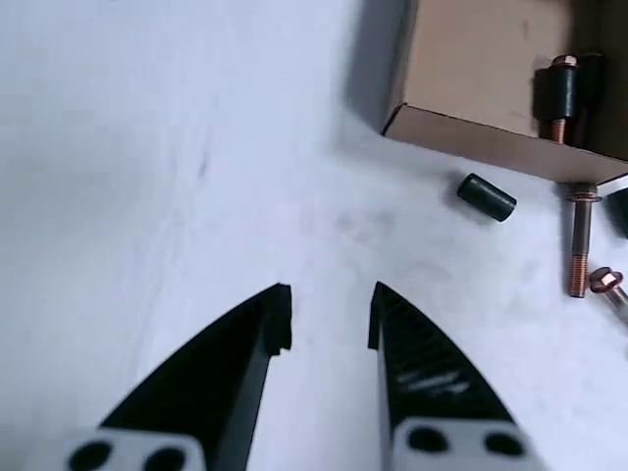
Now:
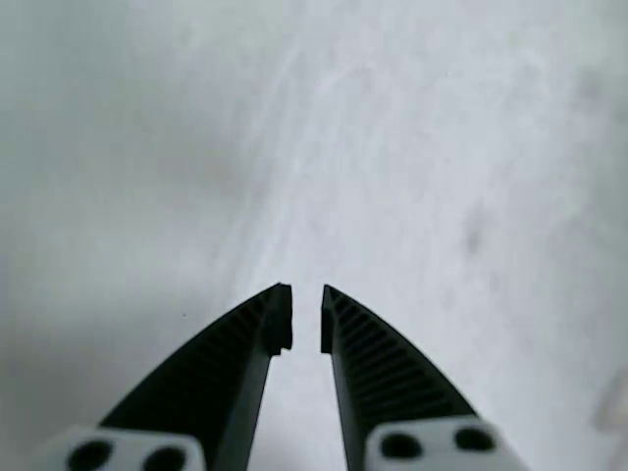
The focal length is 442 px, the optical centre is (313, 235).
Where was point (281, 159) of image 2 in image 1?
[165, 282]
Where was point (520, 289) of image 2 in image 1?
[325, 348]
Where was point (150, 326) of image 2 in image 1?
[75, 409]
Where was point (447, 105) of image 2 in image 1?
[266, 240]
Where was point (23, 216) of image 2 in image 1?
out of view
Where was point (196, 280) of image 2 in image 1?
[108, 371]
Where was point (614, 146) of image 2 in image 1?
[365, 255]
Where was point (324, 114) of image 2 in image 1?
[191, 252]
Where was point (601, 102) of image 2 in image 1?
[353, 231]
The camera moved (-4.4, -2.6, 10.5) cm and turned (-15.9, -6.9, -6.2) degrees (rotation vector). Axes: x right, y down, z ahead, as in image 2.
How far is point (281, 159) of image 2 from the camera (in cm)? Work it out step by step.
Same point in image 1: (165, 282)
Lens distortion: small
Without the rotation = (165, 282) rotated by (15.9, 6.9, 6.2) degrees = (223, 146)
Shift in x = 223 - 281 = -58 px
Pixels from centre = 223 - 313 = -90 px
Depth = (focal length * move right - pixels from centre * move ahead) / shift = (442 * (-4.4) - (-90) * 10.5) / (-58) = (-1944.8 - (-945)) / (-58) = -999.8 / (-58) = 17.2 cm
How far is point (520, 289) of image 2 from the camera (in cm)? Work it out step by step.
Same point in image 1: (325, 348)
Lens distortion: small
Without the rotation = (325, 348) rotated by (15.9, 6.9, 6.2) degrees = (372, 227)
Shift in x = 372 - 520 = -148 px
Pixels from centre = 372 - 313 = 59 px
Depth = (focal length * move right - pixels from centre * move ahead) / shift = (442 * (-4.4) - 59 * 10.5) / (-148) = (-1944.8 - 619.5) / (-148) = -2564.3 / (-148) = 17.3 cm
